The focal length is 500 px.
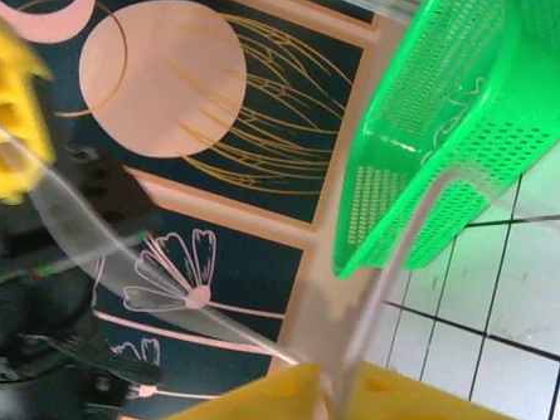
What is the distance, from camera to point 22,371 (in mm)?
204

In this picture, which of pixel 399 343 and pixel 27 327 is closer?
pixel 27 327

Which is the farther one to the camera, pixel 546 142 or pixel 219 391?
pixel 219 391

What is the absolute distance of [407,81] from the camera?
2.029ft

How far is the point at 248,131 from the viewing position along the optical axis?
79.2cm

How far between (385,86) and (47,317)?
534 millimetres

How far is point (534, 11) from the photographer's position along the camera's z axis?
14.21 inches

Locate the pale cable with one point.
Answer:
(405,240)

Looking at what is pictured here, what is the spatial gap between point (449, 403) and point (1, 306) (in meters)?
0.16

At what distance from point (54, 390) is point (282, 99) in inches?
25.17

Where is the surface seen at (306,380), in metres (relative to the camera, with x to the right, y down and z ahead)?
(0.004, 0.028, 0.082)

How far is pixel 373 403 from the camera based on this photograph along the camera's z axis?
0.238ft

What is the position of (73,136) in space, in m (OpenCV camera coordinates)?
(-0.306, -0.110, 0.761)

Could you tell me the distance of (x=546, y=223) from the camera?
0.37 meters

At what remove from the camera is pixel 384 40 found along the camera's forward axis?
825 millimetres

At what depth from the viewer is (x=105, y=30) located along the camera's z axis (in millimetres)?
777

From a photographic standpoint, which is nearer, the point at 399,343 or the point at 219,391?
the point at 399,343

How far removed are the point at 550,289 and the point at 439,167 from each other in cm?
12.1
